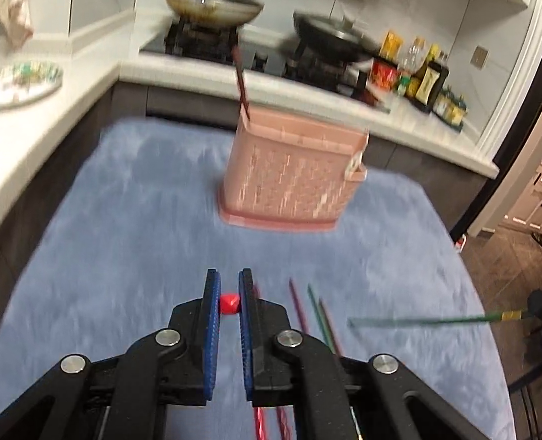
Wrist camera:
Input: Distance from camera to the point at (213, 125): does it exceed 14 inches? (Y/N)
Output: Y
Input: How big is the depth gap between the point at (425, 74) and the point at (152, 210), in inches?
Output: About 24.8 inches
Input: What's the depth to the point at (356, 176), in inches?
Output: About 16.0 inches
